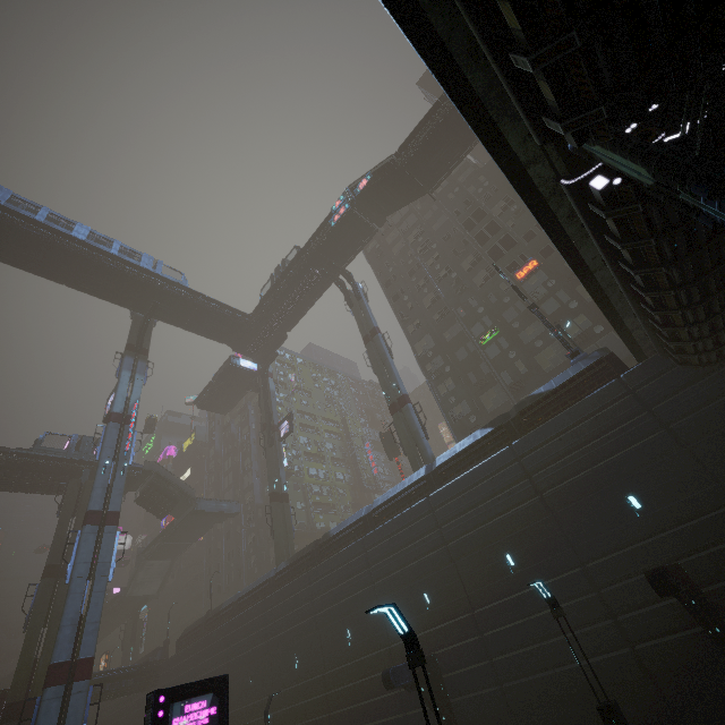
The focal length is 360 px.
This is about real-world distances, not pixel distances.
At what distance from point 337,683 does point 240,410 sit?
162 ft

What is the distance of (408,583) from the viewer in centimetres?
2100

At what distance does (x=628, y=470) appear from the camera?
15383 millimetres

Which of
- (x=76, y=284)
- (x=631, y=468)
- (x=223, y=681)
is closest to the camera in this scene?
(x=223, y=681)

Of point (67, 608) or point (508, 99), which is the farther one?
point (67, 608)

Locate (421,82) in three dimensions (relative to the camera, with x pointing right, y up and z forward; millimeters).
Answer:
(9900, 46672, 60344)

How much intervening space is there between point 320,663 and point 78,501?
29.2 metres

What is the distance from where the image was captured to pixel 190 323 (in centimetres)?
4331

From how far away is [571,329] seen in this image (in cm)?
2881

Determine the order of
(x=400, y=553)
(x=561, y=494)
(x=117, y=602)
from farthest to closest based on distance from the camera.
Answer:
(x=117, y=602), (x=400, y=553), (x=561, y=494)

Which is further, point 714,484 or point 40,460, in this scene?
point 40,460

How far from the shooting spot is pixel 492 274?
37906mm

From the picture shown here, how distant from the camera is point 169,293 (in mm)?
39812

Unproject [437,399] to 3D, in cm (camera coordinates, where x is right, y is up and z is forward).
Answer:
(742, -363, 3572)

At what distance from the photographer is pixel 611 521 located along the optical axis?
1541 cm

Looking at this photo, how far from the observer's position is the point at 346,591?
23859mm

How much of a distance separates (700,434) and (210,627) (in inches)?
1613

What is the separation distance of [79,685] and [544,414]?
3062 cm

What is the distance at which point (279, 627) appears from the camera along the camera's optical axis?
27234 millimetres

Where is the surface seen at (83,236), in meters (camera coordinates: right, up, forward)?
(-27.23, 12.32, 35.34)

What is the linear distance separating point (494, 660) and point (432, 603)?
3.90 metres

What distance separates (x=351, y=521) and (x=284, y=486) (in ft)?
52.8

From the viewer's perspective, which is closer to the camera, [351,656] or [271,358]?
[351,656]
